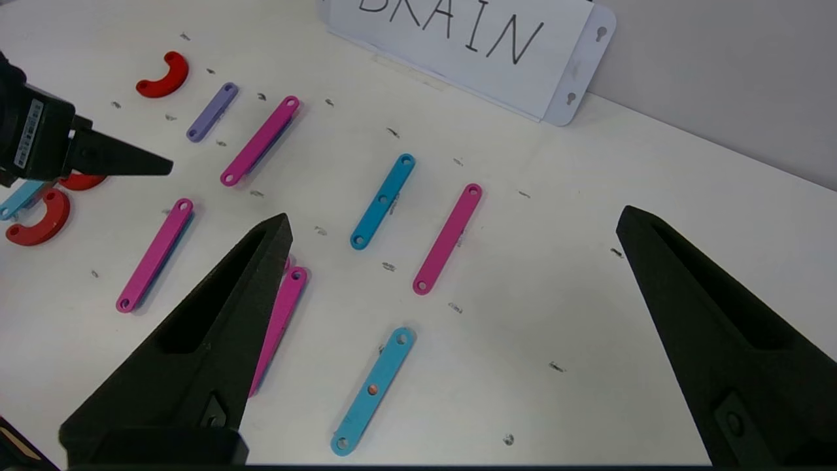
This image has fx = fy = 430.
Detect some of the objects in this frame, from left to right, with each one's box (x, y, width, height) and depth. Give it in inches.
- blue plastic strip: [0, 181, 52, 39], 18.6 in
- red curved plastic piece: [6, 188, 65, 58], 18.4 in
- red curved plastic piece: [58, 173, 48, 18], 18.8 in
- pink plastic strip: [116, 198, 78, 115], 17.0 in
- red curved plastic piece: [136, 51, 53, 47], 20.7 in
- purple plastic strip: [186, 82, 53, 61], 19.7 in
- pink plastic strip: [220, 96, 79, 90], 18.7 in
- pink plastic strip: [248, 267, 60, 130], 16.2 in
- white paper sign: [328, 0, 264, 120], 17.5 in
- blue plastic strip: [331, 327, 84, 130], 14.4 in
- blue plastic strip: [350, 154, 65, 96], 17.0 in
- pink plastic strip: [413, 183, 70, 112], 16.2 in
- white plastic board: [543, 5, 74, 121], 16.1 in

